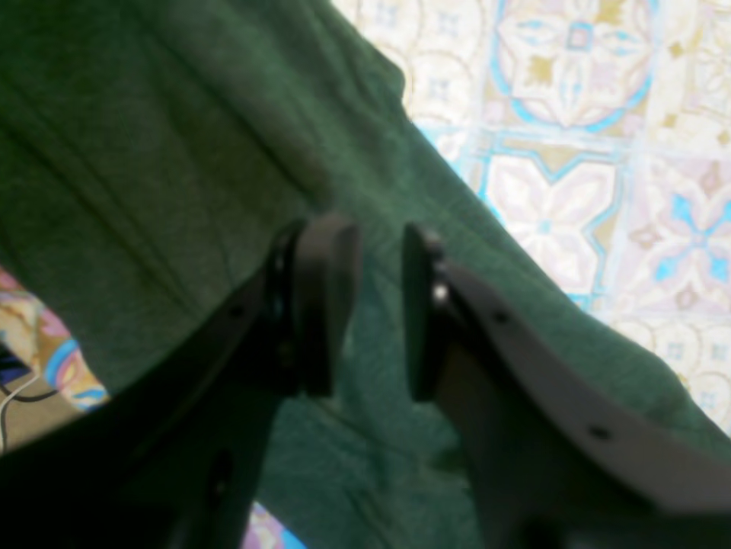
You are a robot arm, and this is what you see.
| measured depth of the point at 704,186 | 8.5 inches. |
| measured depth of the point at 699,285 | 8.8 inches. |
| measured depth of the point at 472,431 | 3.2 inches. |
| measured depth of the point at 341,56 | 6.8 inches. |
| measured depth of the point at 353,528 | 8.2 inches. |
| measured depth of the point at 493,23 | 7.4 inches. |
